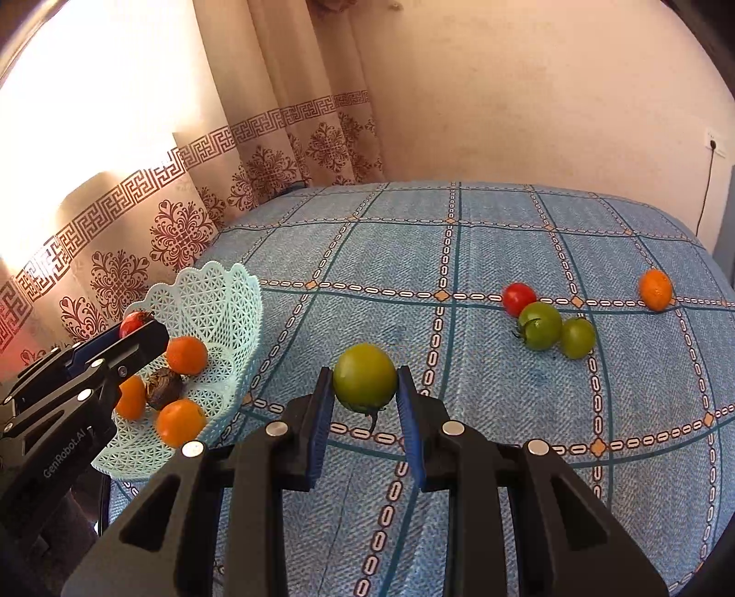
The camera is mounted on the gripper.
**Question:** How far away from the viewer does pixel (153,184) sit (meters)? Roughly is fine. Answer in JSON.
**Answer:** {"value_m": 0.31}

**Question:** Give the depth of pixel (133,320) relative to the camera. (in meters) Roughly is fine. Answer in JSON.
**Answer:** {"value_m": 0.12}

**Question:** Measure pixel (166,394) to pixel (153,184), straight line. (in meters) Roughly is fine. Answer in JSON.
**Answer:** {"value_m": 0.33}

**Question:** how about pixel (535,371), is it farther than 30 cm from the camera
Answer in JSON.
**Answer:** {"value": false}

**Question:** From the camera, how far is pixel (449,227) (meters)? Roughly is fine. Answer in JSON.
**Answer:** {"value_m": 0.31}

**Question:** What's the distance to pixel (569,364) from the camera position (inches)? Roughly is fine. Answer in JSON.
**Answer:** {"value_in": 6}

